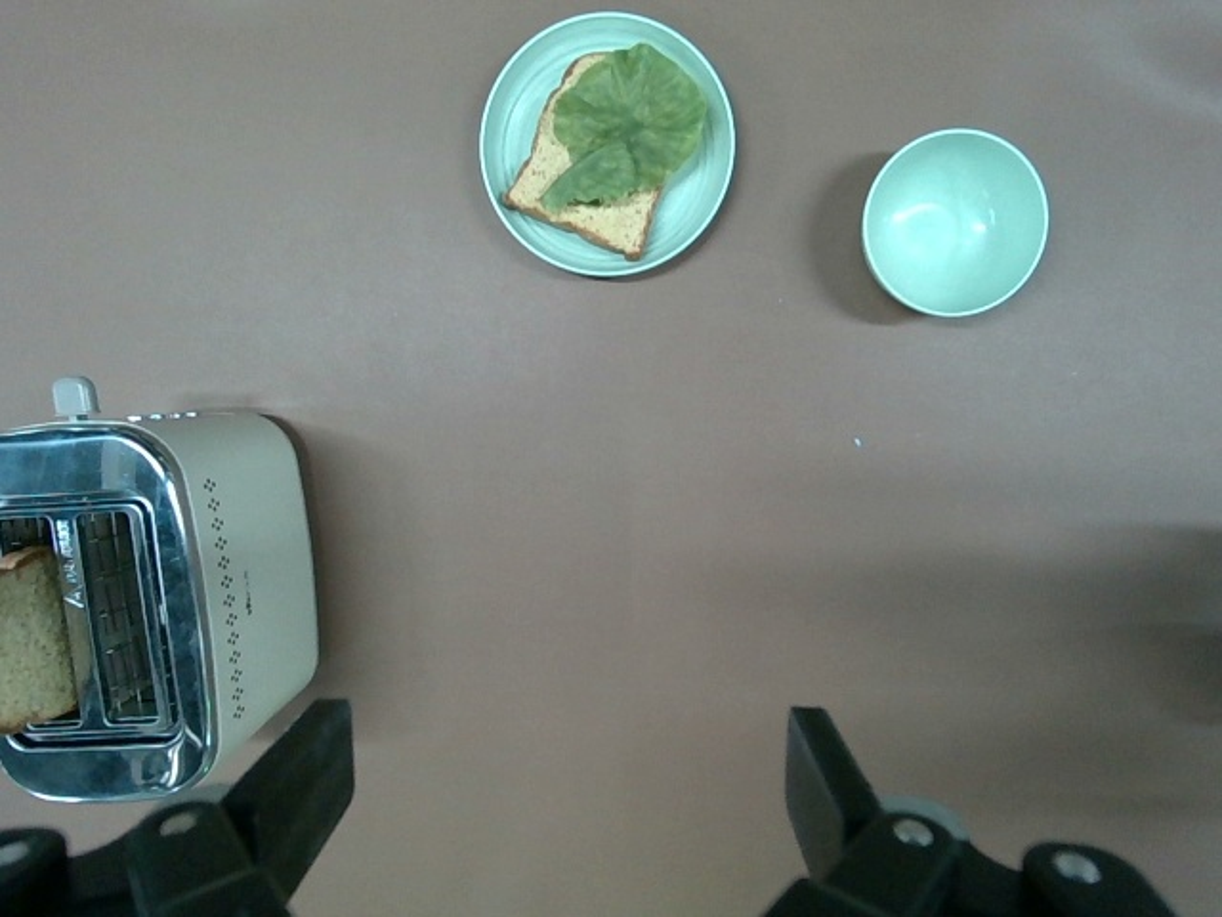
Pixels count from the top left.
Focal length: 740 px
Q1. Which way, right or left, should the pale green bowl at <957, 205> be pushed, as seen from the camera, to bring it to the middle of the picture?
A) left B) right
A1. A) left

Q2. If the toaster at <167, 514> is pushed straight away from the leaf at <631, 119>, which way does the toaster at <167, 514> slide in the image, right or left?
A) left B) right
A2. A) left

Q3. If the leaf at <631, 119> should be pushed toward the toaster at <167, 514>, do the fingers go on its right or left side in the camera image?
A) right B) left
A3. A) right

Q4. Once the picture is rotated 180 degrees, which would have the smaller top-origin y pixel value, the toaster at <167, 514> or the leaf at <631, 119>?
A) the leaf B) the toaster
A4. B) the toaster

